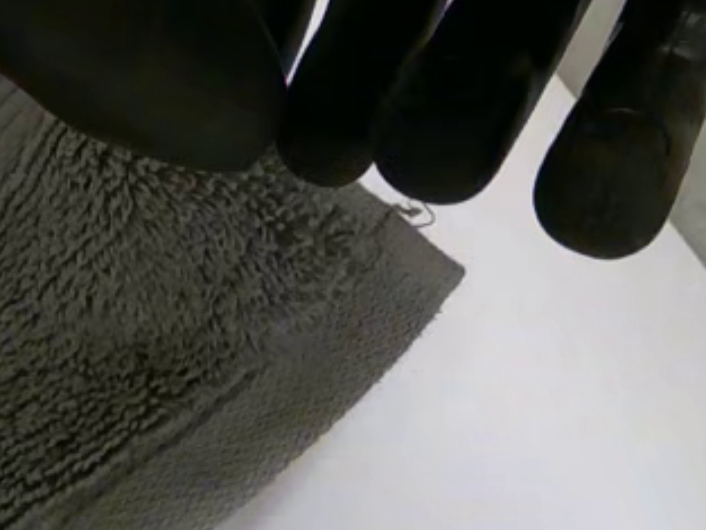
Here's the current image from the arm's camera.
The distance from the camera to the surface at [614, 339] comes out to 41.1 cm.
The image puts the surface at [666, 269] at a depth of 50.9 cm.
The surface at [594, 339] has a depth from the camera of 39.6 cm.
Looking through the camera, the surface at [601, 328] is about 40.8 cm away.
